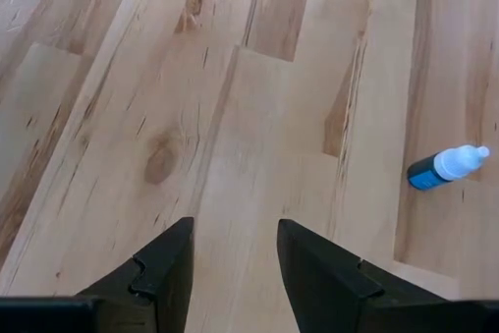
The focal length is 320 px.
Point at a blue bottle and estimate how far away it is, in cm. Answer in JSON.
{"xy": [444, 167], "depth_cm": 18.5}
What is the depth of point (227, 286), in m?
0.183
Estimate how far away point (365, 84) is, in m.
0.231
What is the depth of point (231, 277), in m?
0.185
